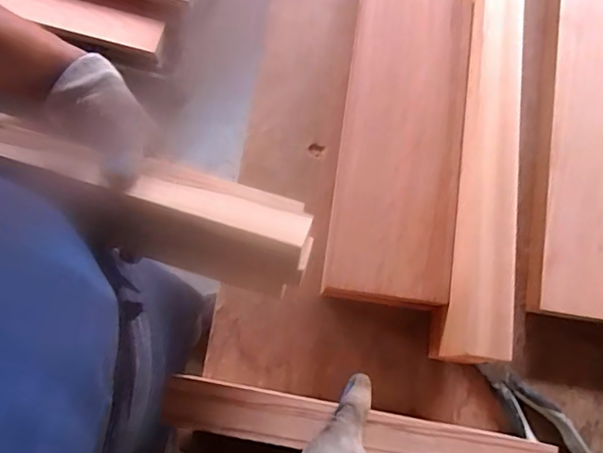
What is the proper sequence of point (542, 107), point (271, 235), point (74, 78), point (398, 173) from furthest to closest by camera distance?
point (542, 107) > point (398, 173) > point (74, 78) > point (271, 235)

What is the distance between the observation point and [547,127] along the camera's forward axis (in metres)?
0.709

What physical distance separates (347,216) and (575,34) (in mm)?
400

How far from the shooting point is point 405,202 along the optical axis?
604mm

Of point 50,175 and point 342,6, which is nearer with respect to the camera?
point 50,175

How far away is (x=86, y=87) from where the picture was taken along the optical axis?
0.475 metres

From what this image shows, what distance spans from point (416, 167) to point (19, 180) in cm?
40.2

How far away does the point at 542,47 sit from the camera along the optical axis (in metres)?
0.717

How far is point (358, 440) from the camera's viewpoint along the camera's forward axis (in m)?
0.479

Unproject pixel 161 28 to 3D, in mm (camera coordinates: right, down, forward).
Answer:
(-354, -502, 1350)

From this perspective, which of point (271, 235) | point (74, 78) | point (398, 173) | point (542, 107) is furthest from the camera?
point (542, 107)

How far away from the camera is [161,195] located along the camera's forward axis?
1.424 feet

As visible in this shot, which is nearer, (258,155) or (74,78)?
(74,78)

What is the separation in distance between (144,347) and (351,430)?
10.29 inches

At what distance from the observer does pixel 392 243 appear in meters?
0.599

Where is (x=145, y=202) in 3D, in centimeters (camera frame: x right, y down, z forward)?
(-12.9, -1.9, 43.8)

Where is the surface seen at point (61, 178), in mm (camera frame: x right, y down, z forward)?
(-199, -39, 441)

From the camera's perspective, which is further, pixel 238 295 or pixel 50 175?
pixel 238 295

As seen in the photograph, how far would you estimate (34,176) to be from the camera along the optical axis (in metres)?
0.443

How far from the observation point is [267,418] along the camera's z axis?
509mm

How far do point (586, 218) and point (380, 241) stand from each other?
0.264 meters

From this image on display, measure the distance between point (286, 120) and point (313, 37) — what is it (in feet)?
0.419

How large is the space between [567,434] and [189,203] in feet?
1.683
